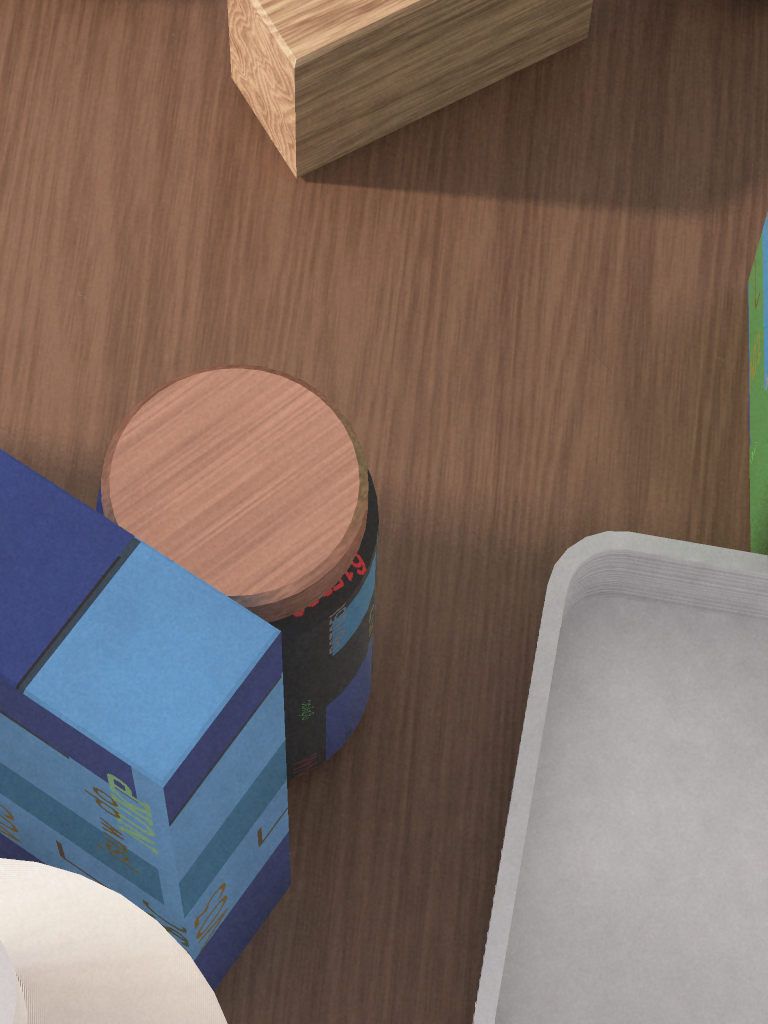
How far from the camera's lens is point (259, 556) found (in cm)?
62.6

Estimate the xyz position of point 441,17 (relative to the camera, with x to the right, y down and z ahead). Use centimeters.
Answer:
(1.5, -13.1, 76.9)

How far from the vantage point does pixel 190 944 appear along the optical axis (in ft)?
2.150

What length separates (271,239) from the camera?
0.797 metres

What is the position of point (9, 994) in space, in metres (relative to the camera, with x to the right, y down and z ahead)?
(-0.051, 0.065, 0.395)

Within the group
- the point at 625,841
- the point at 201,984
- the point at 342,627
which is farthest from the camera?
the point at 625,841

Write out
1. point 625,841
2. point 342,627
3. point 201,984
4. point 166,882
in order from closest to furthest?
point 201,984 → point 166,882 → point 342,627 → point 625,841

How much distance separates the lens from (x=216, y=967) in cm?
69.7

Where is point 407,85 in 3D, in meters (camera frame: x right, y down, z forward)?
(0.006, -0.116, 0.791)

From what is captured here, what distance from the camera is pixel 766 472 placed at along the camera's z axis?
0.736 meters

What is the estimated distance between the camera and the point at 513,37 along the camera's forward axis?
0.800 meters

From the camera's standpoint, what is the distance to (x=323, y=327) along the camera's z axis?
786 mm

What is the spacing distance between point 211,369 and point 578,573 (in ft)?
0.424

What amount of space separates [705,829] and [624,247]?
0.550 feet

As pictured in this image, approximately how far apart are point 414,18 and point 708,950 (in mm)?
252

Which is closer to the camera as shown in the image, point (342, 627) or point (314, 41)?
point (342, 627)

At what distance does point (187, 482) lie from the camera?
2.076 feet

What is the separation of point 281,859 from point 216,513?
4.12 inches

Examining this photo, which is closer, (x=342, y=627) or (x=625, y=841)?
(x=342, y=627)

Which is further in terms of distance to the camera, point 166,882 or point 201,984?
point 166,882

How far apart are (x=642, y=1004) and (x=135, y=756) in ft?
0.673

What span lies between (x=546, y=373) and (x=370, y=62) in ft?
0.312

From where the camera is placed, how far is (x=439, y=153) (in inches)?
31.83
